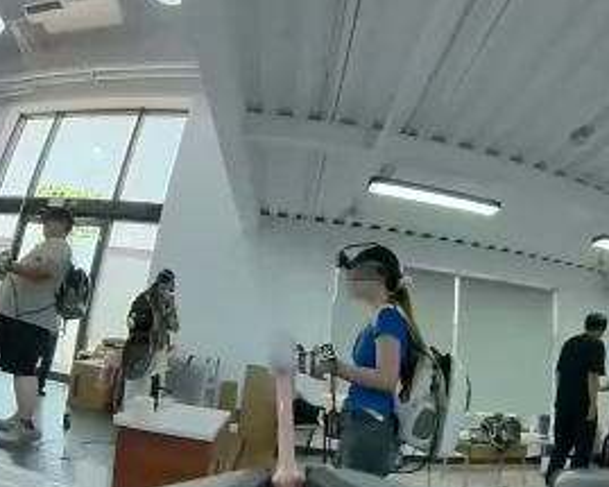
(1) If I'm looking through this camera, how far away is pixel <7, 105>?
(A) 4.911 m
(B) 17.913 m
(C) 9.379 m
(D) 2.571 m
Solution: A
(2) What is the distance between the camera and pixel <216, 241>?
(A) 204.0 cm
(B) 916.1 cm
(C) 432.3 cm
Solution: C
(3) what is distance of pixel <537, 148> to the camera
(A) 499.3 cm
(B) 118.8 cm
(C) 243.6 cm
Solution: C
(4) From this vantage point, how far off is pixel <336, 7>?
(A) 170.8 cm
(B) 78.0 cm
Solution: A
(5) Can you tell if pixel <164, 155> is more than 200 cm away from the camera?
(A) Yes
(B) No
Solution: A
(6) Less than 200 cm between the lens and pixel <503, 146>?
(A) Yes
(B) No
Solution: B
